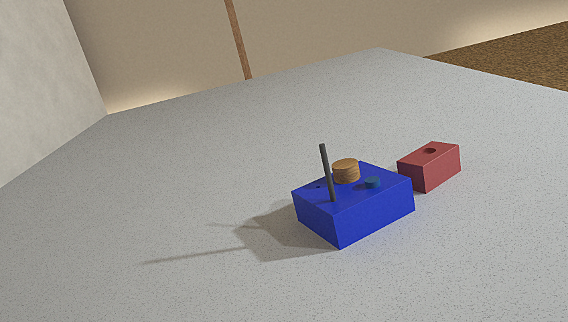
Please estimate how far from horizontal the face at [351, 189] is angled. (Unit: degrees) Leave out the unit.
0
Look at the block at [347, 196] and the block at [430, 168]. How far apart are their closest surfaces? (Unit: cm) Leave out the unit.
2.6
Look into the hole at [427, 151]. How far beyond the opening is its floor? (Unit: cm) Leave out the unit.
0.4
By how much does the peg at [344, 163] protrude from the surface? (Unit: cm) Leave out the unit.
1.7
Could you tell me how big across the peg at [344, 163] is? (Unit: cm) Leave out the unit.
2.8
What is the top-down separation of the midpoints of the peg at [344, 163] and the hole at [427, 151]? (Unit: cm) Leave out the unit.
10.2
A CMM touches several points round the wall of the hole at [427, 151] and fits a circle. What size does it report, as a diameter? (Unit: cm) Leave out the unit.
1.7
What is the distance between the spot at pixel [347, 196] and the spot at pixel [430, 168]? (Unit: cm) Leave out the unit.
10.5
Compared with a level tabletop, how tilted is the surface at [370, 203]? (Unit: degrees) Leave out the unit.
90
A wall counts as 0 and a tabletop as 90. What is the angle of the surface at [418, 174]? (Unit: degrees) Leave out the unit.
0
